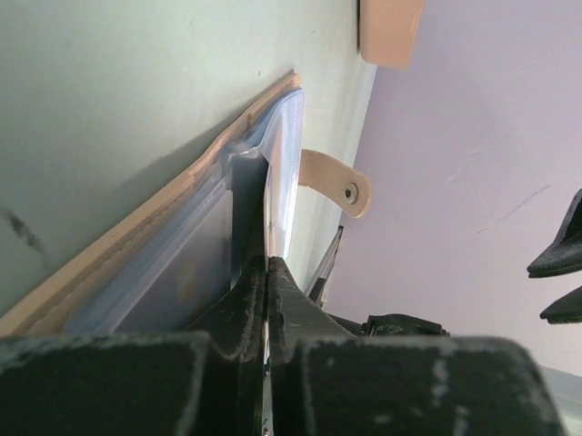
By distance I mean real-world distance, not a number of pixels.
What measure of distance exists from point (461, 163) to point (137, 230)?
671 mm

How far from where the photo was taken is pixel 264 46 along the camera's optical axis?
12.9 cm

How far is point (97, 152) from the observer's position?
0.066 meters

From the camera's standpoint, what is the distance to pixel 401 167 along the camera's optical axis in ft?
2.269

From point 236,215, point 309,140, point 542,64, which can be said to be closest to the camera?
point 236,215

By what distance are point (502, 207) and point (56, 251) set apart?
0.719 metres

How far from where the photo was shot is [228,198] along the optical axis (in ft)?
0.380

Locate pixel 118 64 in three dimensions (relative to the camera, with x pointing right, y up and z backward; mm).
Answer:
(-30, 27, -66)

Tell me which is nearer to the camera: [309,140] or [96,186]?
[96,186]

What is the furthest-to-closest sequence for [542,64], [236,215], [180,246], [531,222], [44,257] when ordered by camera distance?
[531,222]
[542,64]
[236,215]
[180,246]
[44,257]

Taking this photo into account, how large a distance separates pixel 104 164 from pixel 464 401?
65 millimetres

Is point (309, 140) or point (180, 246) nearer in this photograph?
point (180, 246)

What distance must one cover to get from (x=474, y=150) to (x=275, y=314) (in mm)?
657

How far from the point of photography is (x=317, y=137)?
0.270 meters

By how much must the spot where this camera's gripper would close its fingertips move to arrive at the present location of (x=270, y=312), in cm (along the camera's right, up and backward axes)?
(0.4, -0.4, 5.6)

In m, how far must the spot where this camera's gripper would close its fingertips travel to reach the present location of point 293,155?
0.051

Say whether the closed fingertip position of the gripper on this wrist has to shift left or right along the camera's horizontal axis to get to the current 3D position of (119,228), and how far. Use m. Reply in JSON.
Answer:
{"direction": "left", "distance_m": 0.025}

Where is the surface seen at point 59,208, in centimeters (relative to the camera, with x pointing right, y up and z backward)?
(-3.8, 0.2, -6.1)

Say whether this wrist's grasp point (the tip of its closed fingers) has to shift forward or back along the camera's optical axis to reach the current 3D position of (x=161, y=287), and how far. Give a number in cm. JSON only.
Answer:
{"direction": "back", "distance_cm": 6.1}

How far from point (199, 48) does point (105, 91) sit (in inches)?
1.30

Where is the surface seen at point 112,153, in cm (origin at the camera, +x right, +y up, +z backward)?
(-3.3, 1.2, -7.0)

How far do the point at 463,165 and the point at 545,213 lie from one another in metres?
0.149

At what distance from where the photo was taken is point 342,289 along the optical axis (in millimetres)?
776

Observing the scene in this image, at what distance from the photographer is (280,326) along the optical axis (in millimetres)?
81

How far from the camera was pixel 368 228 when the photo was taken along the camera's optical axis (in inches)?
28.87

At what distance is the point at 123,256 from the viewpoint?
7.6 centimetres

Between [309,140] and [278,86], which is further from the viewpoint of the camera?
[309,140]
